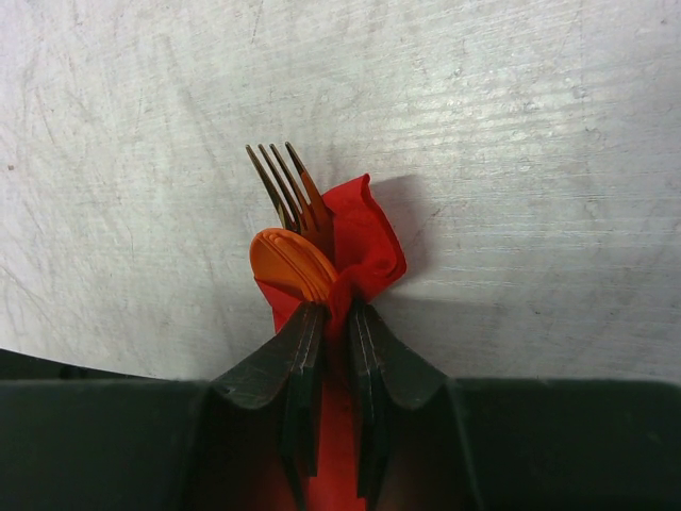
[request] distance from camera to the surface at (636,268) (centimeters)? Leave out the unit.
[reply] 10.5
[request] How far does the surface at (345,38) lie from the point of view of this shot (centimeters)? Leave out the unit.
[reply] 13.6
[request] Compute the depth of the surface at (643,19) in camera coordinates. Give it in centimeters. Leave out the unit.
[reply] 9.4
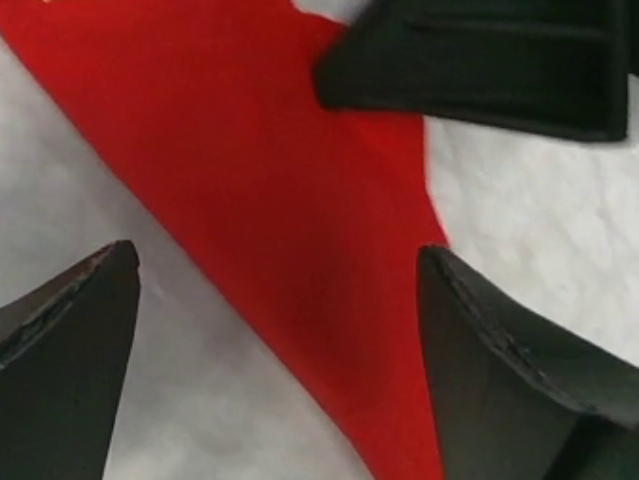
[request] distance from camera to the surface at (237,409) (centimeters)? Leave out the unit.
[reply] 19.8
[request] How far does the surface at (379,322) lie from the point of view of this shot (centimeters)? Leave out the unit.
[reply] 21.1
[request] Compute the depth of the surface at (303,70) in camera coordinates. Give it in centimeters. Leave out the unit.
[reply] 19.3
